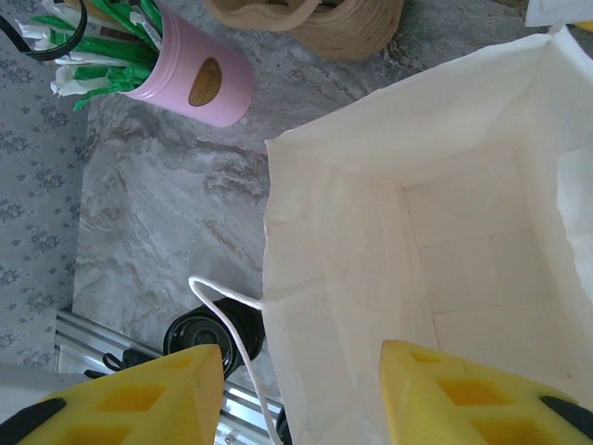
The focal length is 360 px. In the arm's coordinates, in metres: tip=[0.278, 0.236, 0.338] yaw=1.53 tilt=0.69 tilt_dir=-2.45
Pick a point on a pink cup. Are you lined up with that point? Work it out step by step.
Pink cup: pixel (200, 79)
Going straight down, the gripper lands at: (450, 268)
Offset right in the picture ≈ -0.239 m
Offset up in the picture ≈ 0.214 m
Picture right, in the arm's axes = (cos(yaw), sin(yaw)) = (cos(1.53), sin(1.53)) = (0.041, 0.999)
Picture up, in the arm's axes = (-sin(yaw), cos(yaw)) = (-0.999, 0.041)
Move = offset right * picture right + offset up * picture up = -0.239 * (0.041, 0.999) + 0.214 * (-0.999, 0.041) = (-0.224, -0.230) m
Target = tip + move = (0.278, 0.236) + (-0.224, -0.230) = (0.054, 0.006) m
Length of the move = sqrt((-0.224)^2 + (-0.230)^2) = 0.321 m
Lined up (within 0.02 m)? 0.321 >= 0.02, so no
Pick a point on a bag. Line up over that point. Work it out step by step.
Bag: pixel (429, 212)
Going straight down, the gripper lands at: (450, 268)
Offset right in the picture ≈ -0.018 m
Offset up in the picture ≈ 0.058 m
Picture right, in the arm's axes = (cos(yaw), sin(yaw)) = (cos(1.53), sin(1.53)) = (0.041, 0.999)
Picture up, in the arm's axes = (-sin(yaw), cos(yaw)) = (-0.999, 0.041)
Move = offset right * picture right + offset up * picture up = -0.018 * (0.041, 0.999) + 0.058 * (-0.999, 0.041) = (-0.059, -0.016) m
Target = tip + move = (0.278, 0.236) + (-0.059, -0.016) = (0.219, 0.220) m
Length of the move = sqrt((-0.059)^2 + (-0.016)^2) = 0.061 m
Lined up to begin with (within 0.02 m)? 0.061 >= 0.02, so no
